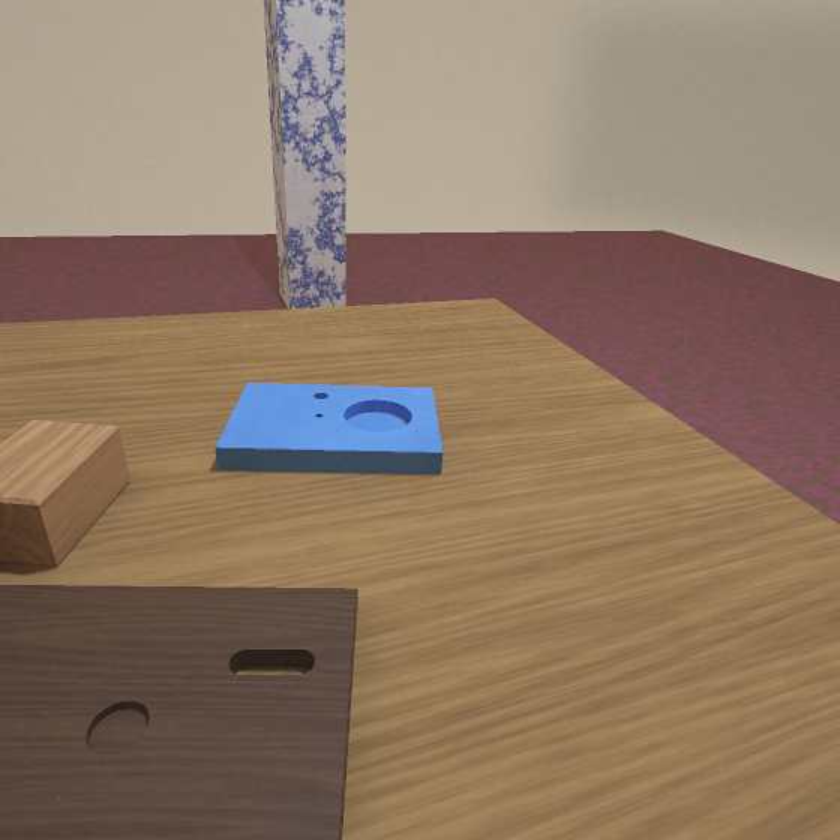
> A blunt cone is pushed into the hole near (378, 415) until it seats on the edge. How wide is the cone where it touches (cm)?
3.7
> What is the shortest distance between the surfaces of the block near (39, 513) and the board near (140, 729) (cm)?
1.7
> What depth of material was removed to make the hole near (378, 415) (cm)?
0.8
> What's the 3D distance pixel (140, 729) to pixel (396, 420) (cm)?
20.1
